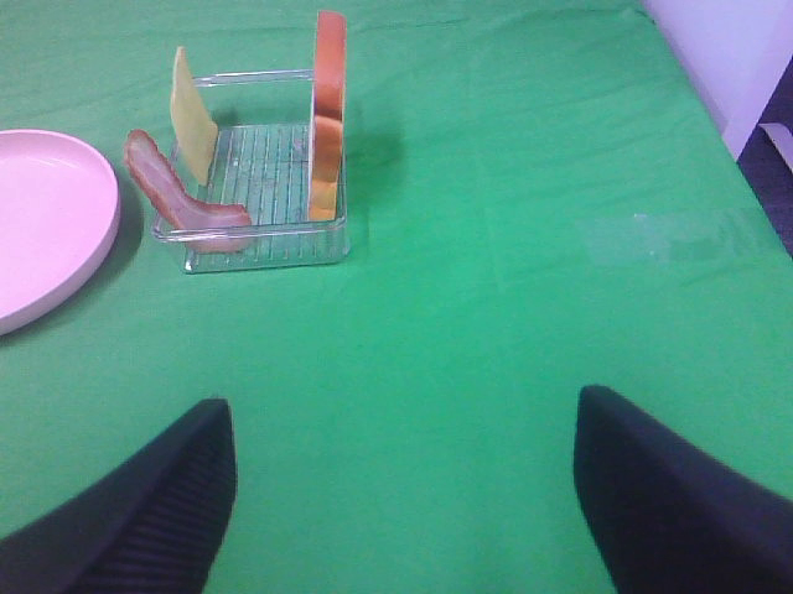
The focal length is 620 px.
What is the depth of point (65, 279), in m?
0.421
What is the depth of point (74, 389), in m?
0.398
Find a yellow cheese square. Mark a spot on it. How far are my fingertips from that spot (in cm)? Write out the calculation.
Where the fingertips would meet: pixel (397, 436), depth: about 12.0 cm
Yellow cheese square: pixel (193, 111), depth: about 51.5 cm
Ahead = object depth - fingertip depth = 51.5 - 12.0 = 39.5 cm
Right of the fingertips: about -16.8 cm
Down from the fingertips: about -16.6 cm
Distance = sqrt(ahead^2 + right^2 + down^2) = sqrt(39.5^2 + (-16.8)^2 + (-16.6)^2) = 46.0 cm
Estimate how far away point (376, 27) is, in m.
0.660
